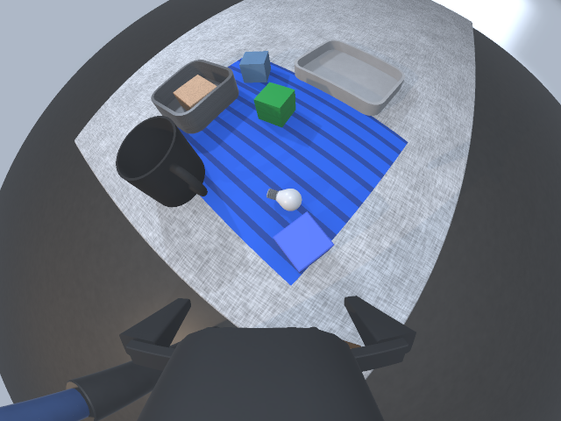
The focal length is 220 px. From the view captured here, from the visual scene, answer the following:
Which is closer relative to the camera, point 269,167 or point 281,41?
point 269,167

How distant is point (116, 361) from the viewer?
0.833 meters

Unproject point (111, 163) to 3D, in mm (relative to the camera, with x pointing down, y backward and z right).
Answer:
(-85, -318, -307)

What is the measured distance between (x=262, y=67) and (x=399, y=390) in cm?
130.4

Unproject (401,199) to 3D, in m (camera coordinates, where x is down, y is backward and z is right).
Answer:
(-0.014, -0.255, 0.155)

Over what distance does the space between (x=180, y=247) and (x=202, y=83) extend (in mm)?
251

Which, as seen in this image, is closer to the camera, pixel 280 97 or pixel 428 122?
pixel 280 97

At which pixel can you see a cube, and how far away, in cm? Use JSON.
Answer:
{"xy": [255, 67], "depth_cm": 30.5}

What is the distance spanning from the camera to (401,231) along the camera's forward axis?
24.3cm

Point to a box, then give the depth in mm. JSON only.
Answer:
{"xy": [193, 91], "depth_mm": 295}

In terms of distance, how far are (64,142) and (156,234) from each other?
8.240 ft

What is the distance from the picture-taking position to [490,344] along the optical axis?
688 millimetres

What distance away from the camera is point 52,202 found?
123.6 cm

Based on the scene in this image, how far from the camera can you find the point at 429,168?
10.42 inches

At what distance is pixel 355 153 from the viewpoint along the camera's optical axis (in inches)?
11.01

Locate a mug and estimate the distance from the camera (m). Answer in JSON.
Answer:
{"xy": [150, 152], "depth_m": 0.264}

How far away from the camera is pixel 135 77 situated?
1.319ft

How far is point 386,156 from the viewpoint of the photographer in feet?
0.902

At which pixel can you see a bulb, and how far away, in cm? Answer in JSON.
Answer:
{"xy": [286, 198], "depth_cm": 24.1}

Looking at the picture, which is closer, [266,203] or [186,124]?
[266,203]

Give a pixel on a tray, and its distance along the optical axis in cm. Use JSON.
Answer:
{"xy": [207, 105], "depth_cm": 28.8}

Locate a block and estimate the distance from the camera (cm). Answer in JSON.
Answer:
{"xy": [303, 242], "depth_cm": 20.7}

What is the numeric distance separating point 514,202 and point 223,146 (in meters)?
1.796
